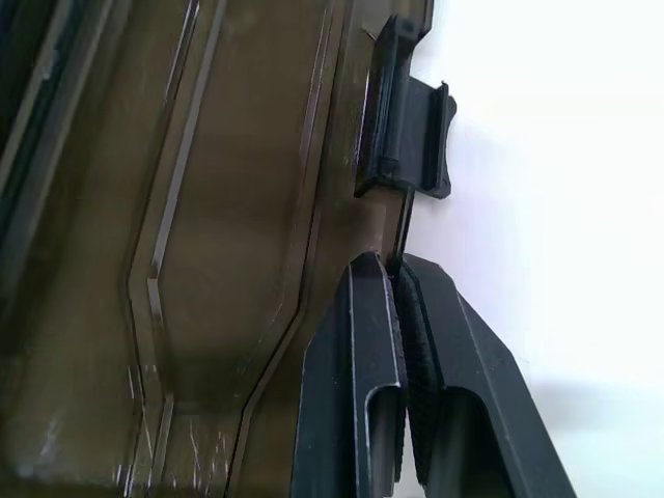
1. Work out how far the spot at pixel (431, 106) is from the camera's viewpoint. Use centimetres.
roughly 11.6 centimeters
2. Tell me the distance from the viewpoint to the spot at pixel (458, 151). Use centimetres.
roughly 13.4 centimeters
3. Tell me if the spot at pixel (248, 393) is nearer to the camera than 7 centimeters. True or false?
false
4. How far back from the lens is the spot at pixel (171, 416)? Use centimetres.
roughly 8.8 centimeters
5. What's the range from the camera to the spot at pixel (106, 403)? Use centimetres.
roughly 8.6 centimeters
